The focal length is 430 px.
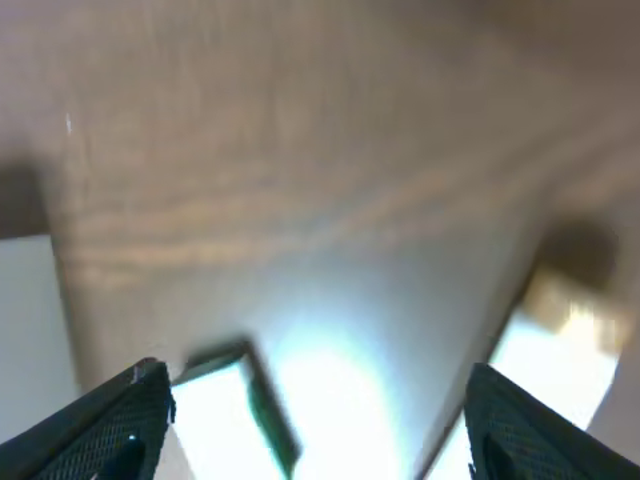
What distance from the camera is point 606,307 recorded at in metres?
0.24

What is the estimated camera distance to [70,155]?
0.30 metres

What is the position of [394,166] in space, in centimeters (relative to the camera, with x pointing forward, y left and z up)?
(25.3, -4.3, 4.3)

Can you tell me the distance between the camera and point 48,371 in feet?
0.96

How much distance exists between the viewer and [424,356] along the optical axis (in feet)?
0.87

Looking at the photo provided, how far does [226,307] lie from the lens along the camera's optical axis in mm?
291

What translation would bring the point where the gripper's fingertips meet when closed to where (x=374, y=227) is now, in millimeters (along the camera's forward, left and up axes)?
(166, -34, 42)

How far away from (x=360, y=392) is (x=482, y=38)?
220mm

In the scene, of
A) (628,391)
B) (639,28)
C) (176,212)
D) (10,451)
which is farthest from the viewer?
(176,212)

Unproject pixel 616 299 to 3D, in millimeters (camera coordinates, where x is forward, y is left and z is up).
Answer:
(235, -160, -32)

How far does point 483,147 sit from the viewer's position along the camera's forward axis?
241mm

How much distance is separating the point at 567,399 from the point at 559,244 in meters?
0.09

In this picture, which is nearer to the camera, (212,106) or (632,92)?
(632,92)

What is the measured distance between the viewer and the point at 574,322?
0.24 meters

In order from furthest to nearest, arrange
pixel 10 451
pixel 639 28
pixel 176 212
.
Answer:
pixel 176 212
pixel 639 28
pixel 10 451

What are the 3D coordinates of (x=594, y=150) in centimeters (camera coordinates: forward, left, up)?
(22.8, -14.4, 4.7)

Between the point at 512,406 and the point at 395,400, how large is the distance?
0.21 metres

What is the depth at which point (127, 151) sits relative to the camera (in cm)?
29.3

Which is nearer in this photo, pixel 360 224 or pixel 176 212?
pixel 360 224

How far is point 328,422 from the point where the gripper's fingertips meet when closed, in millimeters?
208

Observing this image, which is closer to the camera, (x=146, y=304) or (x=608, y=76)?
(x=608, y=76)

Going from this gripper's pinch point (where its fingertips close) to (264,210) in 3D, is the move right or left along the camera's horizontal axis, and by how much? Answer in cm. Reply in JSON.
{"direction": "left", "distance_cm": 3.3}

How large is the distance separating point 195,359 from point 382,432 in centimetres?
13.5

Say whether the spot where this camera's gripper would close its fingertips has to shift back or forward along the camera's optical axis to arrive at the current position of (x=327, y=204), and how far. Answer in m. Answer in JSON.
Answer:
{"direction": "forward", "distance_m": 0.171}

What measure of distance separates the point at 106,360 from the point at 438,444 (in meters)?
0.24

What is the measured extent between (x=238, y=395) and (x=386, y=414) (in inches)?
3.70

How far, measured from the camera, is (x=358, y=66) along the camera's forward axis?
251 mm
